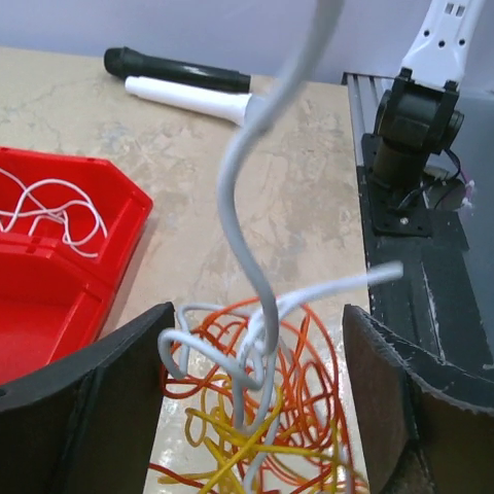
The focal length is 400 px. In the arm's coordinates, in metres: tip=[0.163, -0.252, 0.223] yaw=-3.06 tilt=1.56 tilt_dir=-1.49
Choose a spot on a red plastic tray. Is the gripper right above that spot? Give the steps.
Red plastic tray: at (27, 301)
Going straight down, the gripper lands at: (255, 463)
Gap right in the image ≈ -0.221 m
Gap up in the image ≈ 0.133 m
Image right, in the arm's axes = (cos(yaw), sin(yaw)) = (cos(-3.06), sin(-3.06)) = (-0.997, -0.082)
Image up, in the arm's axes = (-sin(yaw), cos(yaw)) = (0.082, -0.997)
Move = gap right × image right + gap up × image up = -0.221 × (-0.997, -0.082) + 0.133 × (0.082, -0.997) = (0.231, -0.114) m
Goal = tip + move = (0.163, -0.252) + (0.231, -0.114) = (0.394, -0.366) m
Distance to move = √(0.231² + (-0.114)²) = 0.258 m
Lined up (within 0.02 m)? 0.258 ≥ 0.02, so no
